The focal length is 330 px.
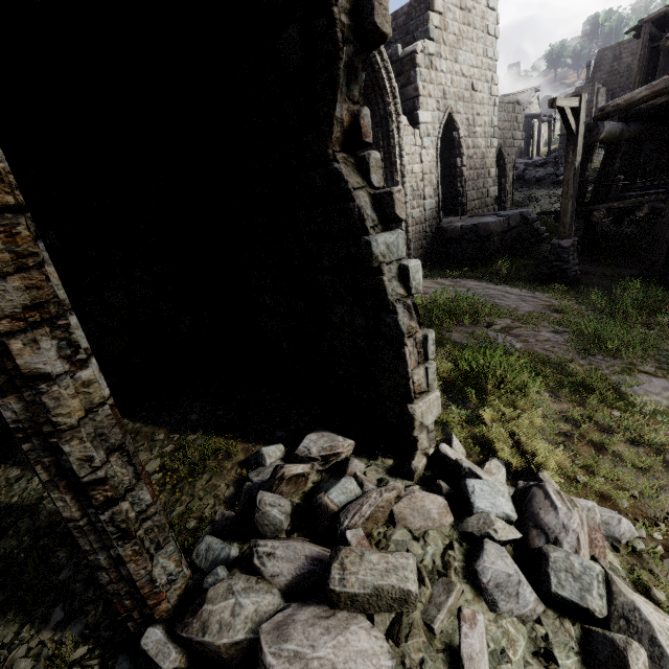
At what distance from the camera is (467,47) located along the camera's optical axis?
12.9 m

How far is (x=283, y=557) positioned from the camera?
287 centimetres

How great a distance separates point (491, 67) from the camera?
14242 millimetres

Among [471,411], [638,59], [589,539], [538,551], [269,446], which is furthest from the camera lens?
[638,59]

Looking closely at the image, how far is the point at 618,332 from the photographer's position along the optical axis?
623 centimetres

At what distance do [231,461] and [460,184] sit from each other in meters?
14.3

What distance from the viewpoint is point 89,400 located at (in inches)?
89.3

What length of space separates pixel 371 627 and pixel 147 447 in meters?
4.34

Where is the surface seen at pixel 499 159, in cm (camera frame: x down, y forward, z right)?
(-971, 1855, 913)

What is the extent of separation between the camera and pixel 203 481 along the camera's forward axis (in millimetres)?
4523

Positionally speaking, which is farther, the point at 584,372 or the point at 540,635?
the point at 584,372

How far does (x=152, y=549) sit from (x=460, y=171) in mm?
15760

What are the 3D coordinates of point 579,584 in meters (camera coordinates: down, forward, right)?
(1.91, 2.55, 1.87)

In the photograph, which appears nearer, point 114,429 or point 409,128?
point 114,429

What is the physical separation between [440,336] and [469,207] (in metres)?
10.1

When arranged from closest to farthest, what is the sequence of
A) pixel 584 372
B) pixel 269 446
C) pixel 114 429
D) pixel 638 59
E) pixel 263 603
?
pixel 114 429
pixel 263 603
pixel 269 446
pixel 584 372
pixel 638 59

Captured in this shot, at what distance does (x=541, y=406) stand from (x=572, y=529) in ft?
8.34

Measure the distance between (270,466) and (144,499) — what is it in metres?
1.90

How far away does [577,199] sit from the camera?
404 inches

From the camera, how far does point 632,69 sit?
3425 cm

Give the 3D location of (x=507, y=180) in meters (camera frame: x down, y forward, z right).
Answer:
(-8.81, 19.11, 9.88)

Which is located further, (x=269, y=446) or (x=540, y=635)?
(x=269, y=446)

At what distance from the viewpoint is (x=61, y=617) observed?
325 cm
